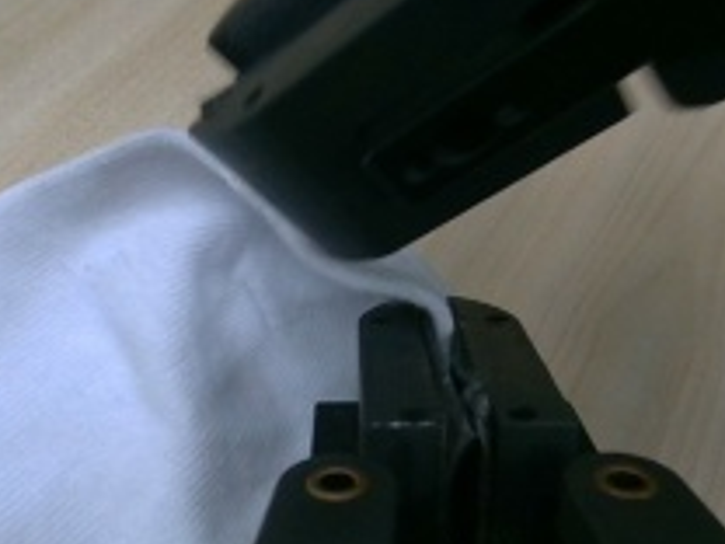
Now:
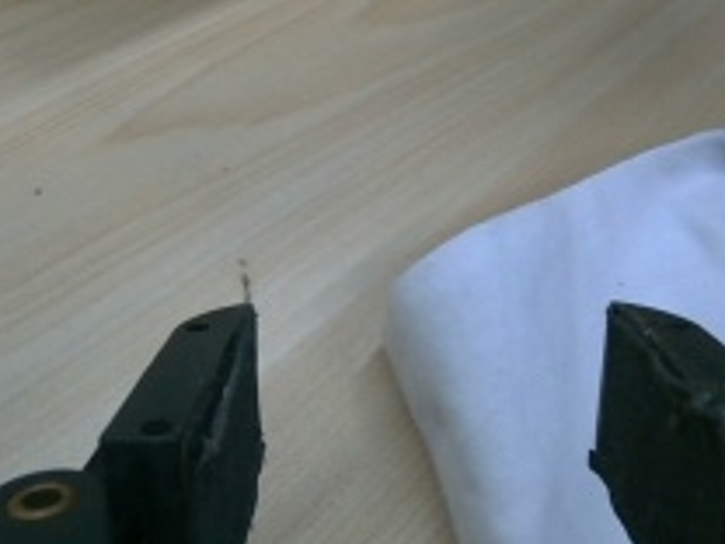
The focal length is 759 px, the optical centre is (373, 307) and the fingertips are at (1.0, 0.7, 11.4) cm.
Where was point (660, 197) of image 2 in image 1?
[62, 260]
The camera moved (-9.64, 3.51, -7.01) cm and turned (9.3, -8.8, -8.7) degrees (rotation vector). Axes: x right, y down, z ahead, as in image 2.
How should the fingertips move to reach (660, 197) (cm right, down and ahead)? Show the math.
Same point in image 1: (62, 260)
Lens distortion: small
Corrected for the turn = (62, 260) rotated by (-9.3, 8.8, 8.7) degrees = (192, 347)
Disparity in x = 192 - 660 = -468 px
Pixels from centre = 192 - 373 = -181 px
Depth = (focal length · move right - pixels from centre · move ahead) / disparity = (759 · (-9.64) - (-181) · (-7.01)) / (-468) = (-7316.76 - 1268.81) / (-468) = -8585.57 / (-468) = 18.3 cm
Right of the camera = (x - centre x) · depth / focal length = (660 - 373) · 18.3 / 759 = 6.9 cm
Down from the camera = (y - centre y) · depth / focal length = (197 - 307) · 18.3 / 759 = -2.7 cm
From the fingertips = (right, down, depth) - fingertips = (6.9, -2.7, 18.3) - (1.0, 0.7, 11.4) = (5.9, -3.4, 6.9) cm
Would the fingertips close on that exact spot? no
